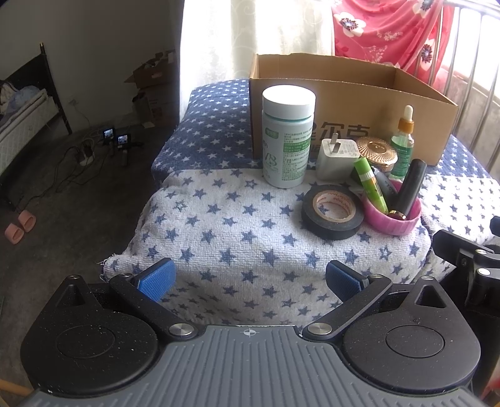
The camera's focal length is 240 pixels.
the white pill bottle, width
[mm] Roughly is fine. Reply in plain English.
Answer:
The physical width of the white pill bottle comes out to 48 millimetres.
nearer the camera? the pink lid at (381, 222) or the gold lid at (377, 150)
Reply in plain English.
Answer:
Between the gold lid at (377, 150) and the pink lid at (381, 222), the nearer to the camera turns out to be the pink lid.
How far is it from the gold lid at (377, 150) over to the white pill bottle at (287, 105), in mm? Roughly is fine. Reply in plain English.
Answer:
Going straight from the gold lid at (377, 150) to the white pill bottle at (287, 105) covers 132 millimetres.
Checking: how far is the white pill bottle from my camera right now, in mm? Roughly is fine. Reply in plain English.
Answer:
In camera coordinates, the white pill bottle has a depth of 190 millimetres.
